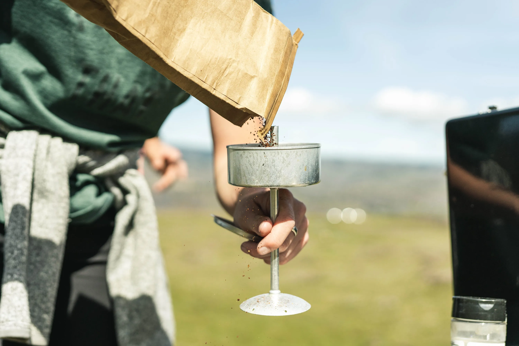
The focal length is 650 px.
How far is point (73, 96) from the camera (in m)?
0.868
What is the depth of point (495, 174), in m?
0.740
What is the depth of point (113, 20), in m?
0.562
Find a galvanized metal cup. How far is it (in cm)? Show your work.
Location: (274, 165)
Edges: (228, 166), (320, 164)
Size in the image = √((320 - 228)² + (166 - 164)²) = 92 px
True size ≈ 8.8 cm
Distance from the camera = focal length × true size / size in the image = 650 × 8.8 / 92 = 62.2 cm
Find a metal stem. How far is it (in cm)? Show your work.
Location: (275, 251)
Edges: (274, 187), (274, 293)
Size in the image = 293 - 187 = 106 px
True size ≈ 11.0 cm
Distance from the camera = focal length × true size / size in the image = 650 × 11.0 / 106 = 67.5 cm
